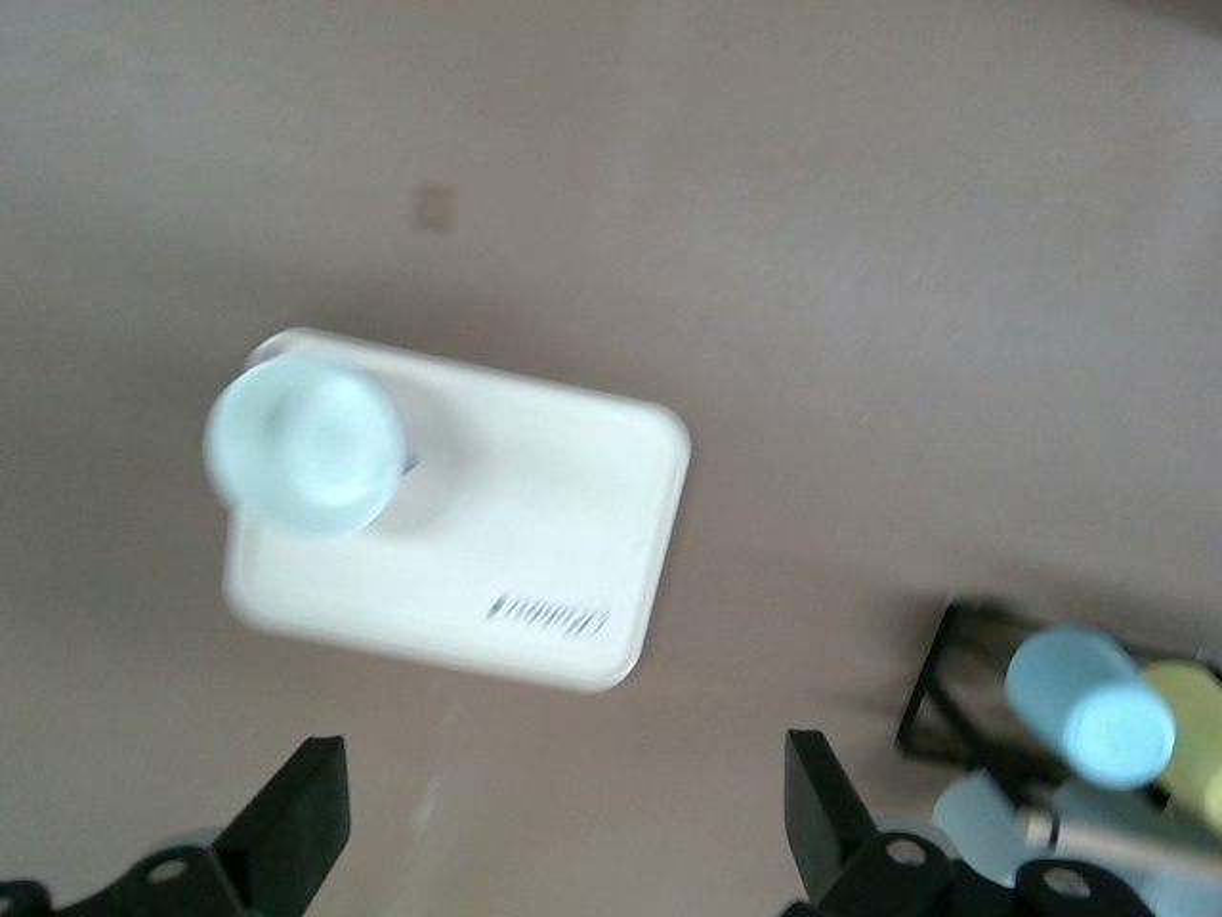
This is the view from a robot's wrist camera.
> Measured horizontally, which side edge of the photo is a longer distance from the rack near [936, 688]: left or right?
left
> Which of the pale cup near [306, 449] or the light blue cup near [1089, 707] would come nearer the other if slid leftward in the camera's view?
the light blue cup
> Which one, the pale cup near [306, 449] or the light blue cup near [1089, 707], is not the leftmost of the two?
the light blue cup
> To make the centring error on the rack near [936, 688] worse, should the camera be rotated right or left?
left
